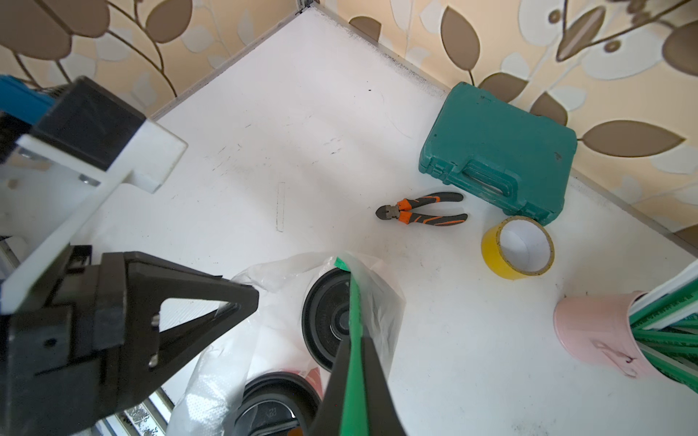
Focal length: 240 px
pixel column 116, row 423 depth from viewpoint: 32.9 cm
measured distance pixel column 326, row 217 to pixel column 624, row 61: 49.7 cm
farther one between pixel column 566, row 120 and pixel column 109, row 147: pixel column 566, row 120
pixel column 326, row 217 depth (from camera): 43.7 cm
3D dist pixel column 109, row 147 to pixel column 116, row 423: 42.3 cm
pixel column 624, row 61 distance to camera: 35.3 cm
